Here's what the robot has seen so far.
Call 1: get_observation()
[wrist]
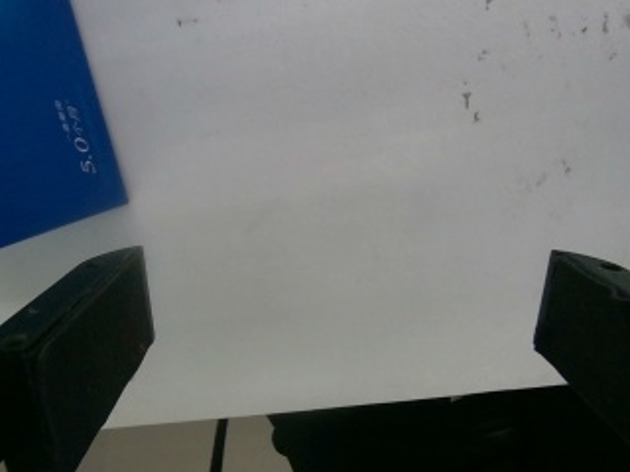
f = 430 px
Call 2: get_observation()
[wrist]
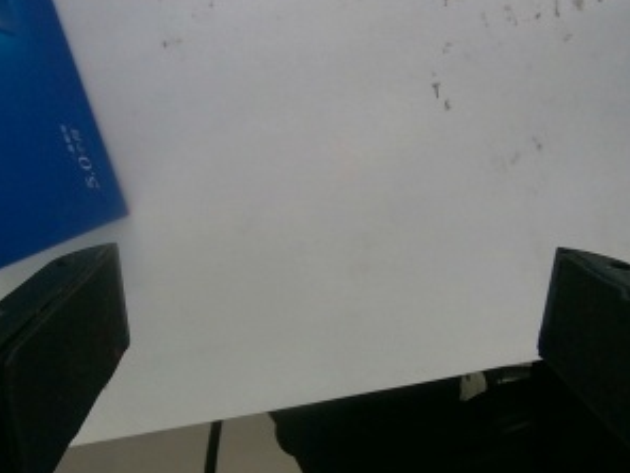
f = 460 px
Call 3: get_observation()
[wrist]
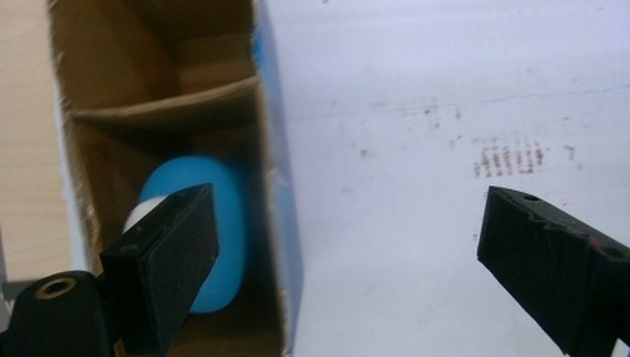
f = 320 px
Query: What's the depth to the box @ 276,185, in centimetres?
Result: 16.9 cm
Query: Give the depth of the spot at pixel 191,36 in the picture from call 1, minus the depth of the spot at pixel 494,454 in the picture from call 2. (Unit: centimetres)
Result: -24.9 cm
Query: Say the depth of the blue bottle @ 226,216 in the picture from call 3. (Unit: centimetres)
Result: 16.4 cm
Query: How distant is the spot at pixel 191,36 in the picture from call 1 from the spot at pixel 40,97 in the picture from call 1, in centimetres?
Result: 7.6 cm
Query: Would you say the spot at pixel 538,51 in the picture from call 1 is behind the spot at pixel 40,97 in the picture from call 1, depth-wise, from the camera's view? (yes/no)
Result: Yes
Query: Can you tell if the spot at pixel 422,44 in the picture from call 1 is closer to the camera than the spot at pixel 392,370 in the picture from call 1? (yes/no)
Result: Yes
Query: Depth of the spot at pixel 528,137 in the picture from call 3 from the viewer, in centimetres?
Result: 32.7 cm
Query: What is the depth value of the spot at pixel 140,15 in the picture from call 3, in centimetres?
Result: 24.1 cm
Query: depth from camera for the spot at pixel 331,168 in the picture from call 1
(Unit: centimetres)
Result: 22.0 cm
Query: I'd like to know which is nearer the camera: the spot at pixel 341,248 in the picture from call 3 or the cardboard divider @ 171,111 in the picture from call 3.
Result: The cardboard divider @ 171,111 in the picture from call 3
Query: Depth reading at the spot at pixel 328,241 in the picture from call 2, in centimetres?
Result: 26.2 cm
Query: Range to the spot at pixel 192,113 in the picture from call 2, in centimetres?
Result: 24.6 cm
